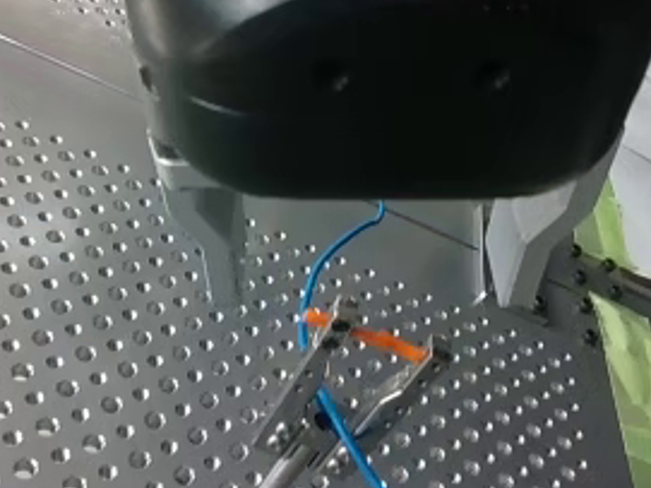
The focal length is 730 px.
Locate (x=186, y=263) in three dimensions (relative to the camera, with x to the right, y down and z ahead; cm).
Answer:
(-7.5, 1.0, 39.3)

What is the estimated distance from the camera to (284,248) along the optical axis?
0.433m

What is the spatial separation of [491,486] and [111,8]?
1.359 ft

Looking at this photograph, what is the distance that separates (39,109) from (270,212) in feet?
0.487

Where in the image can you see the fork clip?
(327, 390)

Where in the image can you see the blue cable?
[308,287]

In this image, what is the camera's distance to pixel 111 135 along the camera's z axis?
0.440 metres

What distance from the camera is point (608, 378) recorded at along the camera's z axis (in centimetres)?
47.2

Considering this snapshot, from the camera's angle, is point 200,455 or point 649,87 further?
point 649,87

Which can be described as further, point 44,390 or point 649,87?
point 649,87

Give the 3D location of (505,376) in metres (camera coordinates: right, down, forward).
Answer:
(0.107, 0.078, 0.433)

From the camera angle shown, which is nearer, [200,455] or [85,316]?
[200,455]

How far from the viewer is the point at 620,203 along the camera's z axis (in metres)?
0.650

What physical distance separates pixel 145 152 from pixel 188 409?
0.176 m

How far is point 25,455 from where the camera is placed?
289 millimetres

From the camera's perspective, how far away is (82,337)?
1.103ft

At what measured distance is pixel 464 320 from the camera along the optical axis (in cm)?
45.3

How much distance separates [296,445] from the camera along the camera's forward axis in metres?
0.210

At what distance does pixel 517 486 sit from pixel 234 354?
16.2 cm
